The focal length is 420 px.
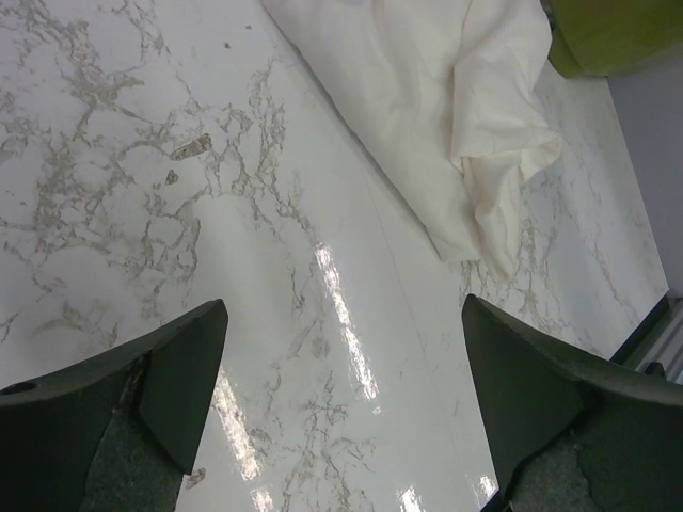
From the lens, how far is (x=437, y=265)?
1.065 feet

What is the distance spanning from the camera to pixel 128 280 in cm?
19.7

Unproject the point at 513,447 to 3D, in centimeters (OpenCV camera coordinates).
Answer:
(4.2, 4.8, 10.4)

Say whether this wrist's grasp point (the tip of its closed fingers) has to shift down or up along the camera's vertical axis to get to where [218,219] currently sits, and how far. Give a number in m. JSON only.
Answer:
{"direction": "up", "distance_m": 0.040}

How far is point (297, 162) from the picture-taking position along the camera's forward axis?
0.263 meters

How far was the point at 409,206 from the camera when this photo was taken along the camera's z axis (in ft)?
1.039

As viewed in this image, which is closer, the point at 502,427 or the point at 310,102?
the point at 502,427

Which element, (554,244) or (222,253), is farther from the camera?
(554,244)

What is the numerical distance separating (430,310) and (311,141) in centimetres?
14.9

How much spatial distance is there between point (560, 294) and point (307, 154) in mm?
310

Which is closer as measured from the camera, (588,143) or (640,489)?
(640,489)

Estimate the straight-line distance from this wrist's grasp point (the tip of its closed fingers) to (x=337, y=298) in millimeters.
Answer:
116

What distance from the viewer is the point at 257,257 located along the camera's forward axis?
23.8 cm

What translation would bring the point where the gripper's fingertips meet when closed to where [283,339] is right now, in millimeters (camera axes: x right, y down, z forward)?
(-35, 28, 89)

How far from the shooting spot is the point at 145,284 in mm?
201

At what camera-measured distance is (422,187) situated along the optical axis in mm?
296

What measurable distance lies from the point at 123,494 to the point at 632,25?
56.6 centimetres

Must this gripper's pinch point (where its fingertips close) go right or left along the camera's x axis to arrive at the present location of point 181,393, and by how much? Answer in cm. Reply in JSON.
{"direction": "left", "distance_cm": 4.2}

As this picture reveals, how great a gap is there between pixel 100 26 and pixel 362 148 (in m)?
0.167

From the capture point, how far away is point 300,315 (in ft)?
0.813

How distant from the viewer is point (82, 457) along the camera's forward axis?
7.0cm

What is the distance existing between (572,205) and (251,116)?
387 millimetres

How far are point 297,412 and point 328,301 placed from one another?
0.221 ft

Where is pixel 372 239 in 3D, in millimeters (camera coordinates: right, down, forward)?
(18, -13, 290)

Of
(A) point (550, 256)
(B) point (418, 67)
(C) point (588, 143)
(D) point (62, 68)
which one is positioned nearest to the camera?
(D) point (62, 68)

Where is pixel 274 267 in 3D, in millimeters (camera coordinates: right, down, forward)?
(-42, 5, 243)

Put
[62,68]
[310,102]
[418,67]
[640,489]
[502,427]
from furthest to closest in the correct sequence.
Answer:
1. [418,67]
2. [310,102]
3. [62,68]
4. [502,427]
5. [640,489]
